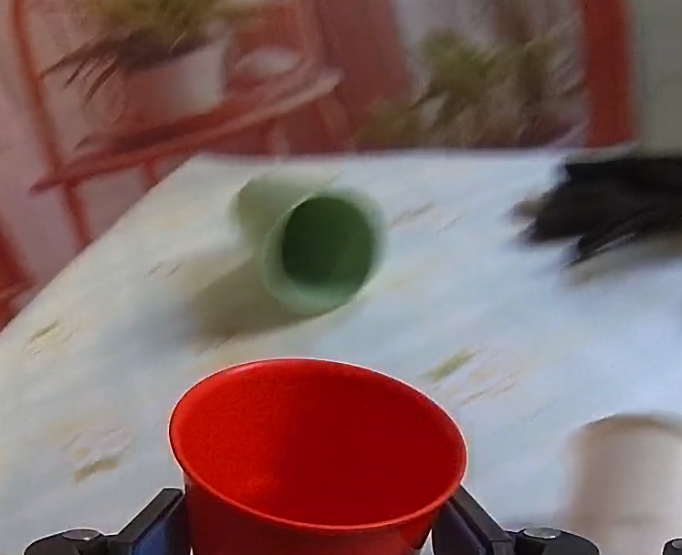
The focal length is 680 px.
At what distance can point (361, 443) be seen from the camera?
0.14 meters

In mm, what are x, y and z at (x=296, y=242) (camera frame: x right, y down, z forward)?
(-27, -21, 417)

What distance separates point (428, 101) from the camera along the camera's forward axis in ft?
3.30

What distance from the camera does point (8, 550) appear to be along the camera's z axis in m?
0.30

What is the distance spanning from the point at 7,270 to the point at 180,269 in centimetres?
59.5

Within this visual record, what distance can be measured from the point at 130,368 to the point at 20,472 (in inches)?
3.80

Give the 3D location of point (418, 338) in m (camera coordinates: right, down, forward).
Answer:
(0.042, 0.033, 0.366)

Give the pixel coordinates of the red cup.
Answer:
(316, 518)

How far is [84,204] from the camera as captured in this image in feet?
3.12

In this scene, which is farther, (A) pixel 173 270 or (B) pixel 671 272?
(A) pixel 173 270

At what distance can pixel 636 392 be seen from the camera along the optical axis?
0.29 meters

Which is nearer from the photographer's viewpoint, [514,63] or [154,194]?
[154,194]

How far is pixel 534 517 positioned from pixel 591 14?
0.94 metres

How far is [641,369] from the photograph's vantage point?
304 millimetres

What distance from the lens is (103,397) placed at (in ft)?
1.28

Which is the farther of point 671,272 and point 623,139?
point 623,139

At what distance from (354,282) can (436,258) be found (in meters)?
0.06

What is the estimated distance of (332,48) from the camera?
3.069 feet
